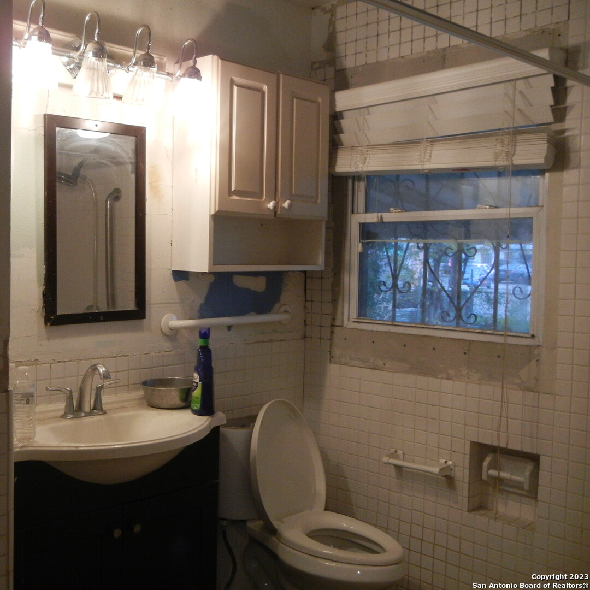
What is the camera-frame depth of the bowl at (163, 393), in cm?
249.4
